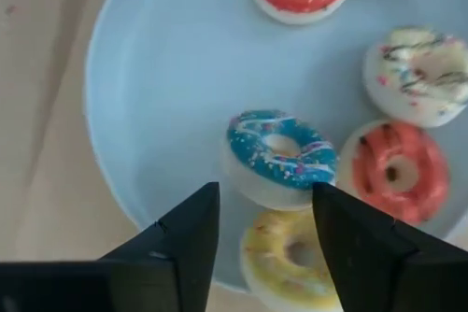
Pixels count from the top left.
The orange donut at (396, 177) on the left side of the tool? (yes/no) -> No.
Is the light-blue round plate at (194, 61) left or right of the robot hand? Reply in plain English. -> To bring the tool in line with the light-blue round plate at (194, 61), nudge it left.
would 0.4 inches of forward travel leave the gripper short of the orange donut at (396, 177)
(yes/no) -> Yes.
In the approach direction, what's the distance between the fingertips and the light-blue round plate at (194, 61)? Reply in plain English. -> Ignoring sideways offset, the light-blue round plate at (194, 61) is ahead of the fingertips along the tool axis by 2.6 inches.
how far is the light-blue round plate at (194, 61) off the gripper line vertically in the hand cam
Reply in plain English. -> From the hand camera's perspective, the light-blue round plate at (194, 61) is offset from the gripper centerline by 1.7 inches up.
